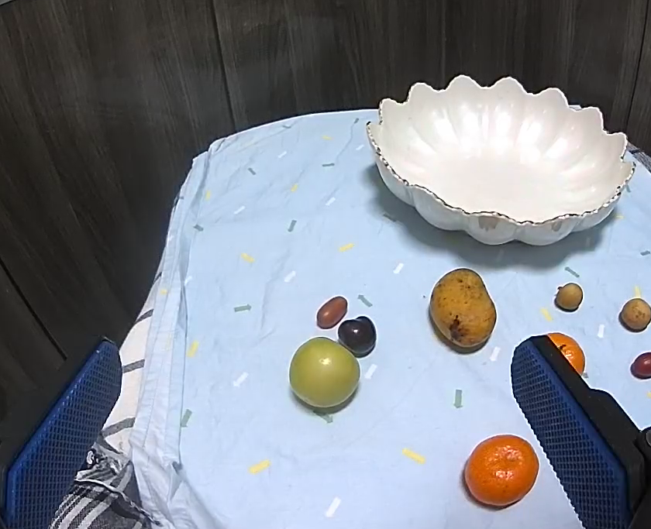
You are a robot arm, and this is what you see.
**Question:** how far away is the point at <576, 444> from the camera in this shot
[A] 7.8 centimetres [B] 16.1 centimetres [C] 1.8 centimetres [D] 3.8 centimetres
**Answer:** A

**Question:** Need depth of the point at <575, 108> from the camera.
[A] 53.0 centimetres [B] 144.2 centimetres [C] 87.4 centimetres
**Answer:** A

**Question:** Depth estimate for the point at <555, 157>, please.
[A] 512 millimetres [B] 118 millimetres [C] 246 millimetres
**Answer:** A

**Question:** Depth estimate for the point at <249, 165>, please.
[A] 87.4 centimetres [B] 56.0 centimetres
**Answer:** B

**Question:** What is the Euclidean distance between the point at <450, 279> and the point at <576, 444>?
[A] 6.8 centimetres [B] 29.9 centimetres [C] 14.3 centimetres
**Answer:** B

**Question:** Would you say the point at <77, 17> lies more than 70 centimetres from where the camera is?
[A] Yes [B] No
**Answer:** B

